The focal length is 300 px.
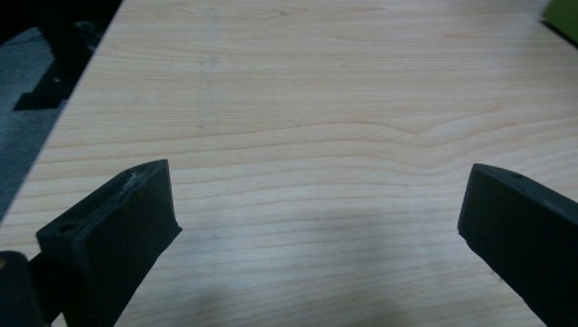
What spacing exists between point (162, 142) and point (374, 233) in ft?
0.39

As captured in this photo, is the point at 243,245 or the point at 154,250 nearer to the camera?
the point at 154,250

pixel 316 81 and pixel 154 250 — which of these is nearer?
pixel 154 250

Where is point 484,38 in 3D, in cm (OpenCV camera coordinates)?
(15.8, -10.1, 23.7)

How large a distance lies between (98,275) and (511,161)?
0.18 metres

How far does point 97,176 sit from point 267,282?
3.93 inches

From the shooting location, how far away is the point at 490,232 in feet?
0.23

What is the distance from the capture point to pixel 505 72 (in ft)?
0.68

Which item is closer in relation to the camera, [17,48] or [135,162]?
[135,162]

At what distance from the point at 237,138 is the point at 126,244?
0.334 ft

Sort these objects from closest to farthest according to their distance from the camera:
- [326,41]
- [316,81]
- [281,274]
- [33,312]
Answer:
[33,312]
[281,274]
[316,81]
[326,41]

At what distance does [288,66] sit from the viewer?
0.682 ft

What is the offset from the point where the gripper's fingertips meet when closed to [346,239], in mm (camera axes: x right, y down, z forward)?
(15, 25, 12)

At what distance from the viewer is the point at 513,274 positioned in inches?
2.56

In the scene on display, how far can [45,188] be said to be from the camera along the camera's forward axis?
0.14 meters

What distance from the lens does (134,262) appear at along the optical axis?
0.07 meters

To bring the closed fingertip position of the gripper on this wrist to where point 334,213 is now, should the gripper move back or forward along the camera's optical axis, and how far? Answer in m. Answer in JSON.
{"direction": "forward", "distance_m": 0.020}

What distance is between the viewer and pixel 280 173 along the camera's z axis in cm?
14.7

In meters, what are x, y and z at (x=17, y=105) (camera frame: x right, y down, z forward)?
(-0.904, -0.194, 0.976)

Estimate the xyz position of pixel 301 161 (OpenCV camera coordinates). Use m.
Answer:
(0.007, -0.001, 0.153)

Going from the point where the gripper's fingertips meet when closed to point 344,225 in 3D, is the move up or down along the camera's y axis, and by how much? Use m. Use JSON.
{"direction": "down", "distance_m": 0.020}

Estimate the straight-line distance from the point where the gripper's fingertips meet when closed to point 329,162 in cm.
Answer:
4.1

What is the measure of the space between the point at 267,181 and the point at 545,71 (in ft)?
0.71

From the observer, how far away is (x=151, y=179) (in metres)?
0.08

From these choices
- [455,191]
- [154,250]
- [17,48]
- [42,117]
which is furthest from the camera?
[17,48]

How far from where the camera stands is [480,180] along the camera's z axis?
0.238ft

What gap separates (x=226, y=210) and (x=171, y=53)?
0.14 metres
